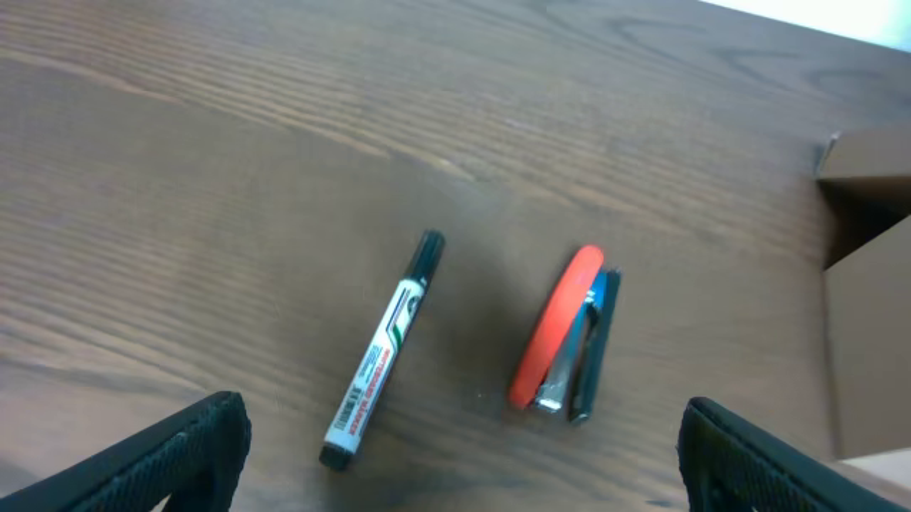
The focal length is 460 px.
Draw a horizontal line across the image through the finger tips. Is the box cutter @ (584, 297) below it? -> No.
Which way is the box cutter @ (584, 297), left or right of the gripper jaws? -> Right.
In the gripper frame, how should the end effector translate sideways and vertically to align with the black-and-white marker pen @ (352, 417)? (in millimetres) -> Left by 49 millimetres, down by 88 millimetres.
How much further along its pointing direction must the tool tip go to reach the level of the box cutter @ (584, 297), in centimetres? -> 15.0 centimetres.
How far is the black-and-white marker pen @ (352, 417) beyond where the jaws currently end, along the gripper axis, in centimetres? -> 8.8 centimetres.
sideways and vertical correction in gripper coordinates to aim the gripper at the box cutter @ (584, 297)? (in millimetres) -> Right by 70 millimetres, down by 62 millimetres.
